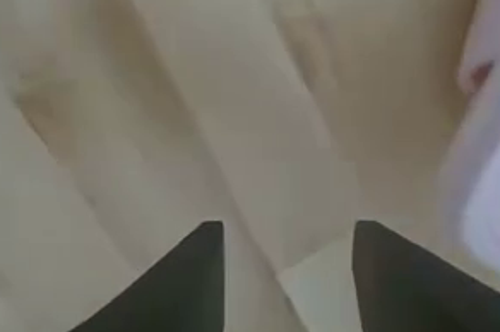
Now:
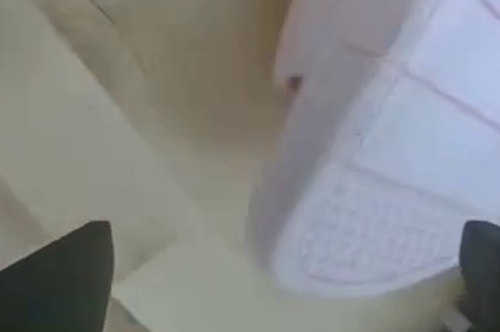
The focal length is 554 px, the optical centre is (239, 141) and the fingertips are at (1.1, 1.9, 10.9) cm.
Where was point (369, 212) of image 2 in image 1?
out of view
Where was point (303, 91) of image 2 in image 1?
[495, 71]
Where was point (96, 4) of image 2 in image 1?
[311, 12]
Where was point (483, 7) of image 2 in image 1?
out of view
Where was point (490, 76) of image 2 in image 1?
out of view
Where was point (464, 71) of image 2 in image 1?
out of view
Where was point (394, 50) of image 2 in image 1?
out of view
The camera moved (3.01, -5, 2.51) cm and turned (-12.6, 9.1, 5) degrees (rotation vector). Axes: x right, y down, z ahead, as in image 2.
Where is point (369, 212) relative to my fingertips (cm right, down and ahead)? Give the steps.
In image 1: out of view, so can't triangulate
Depth by eye: about 14.2 cm
Right of the camera = (x - centre x) * depth / focal length = (369 - 239) * 14.2 / 554 = 3.3 cm
Down from the camera = (y - centre y) * depth / focal length = (212 - 141) * 14.2 / 554 = 1.8 cm
From the fingertips = (right, down, depth) - fingertips = (3.3, 1.8, 14.2) - (1.1, 1.9, 10.9) = (2.2, -0.1, 3.3) cm
Between the fingers? no
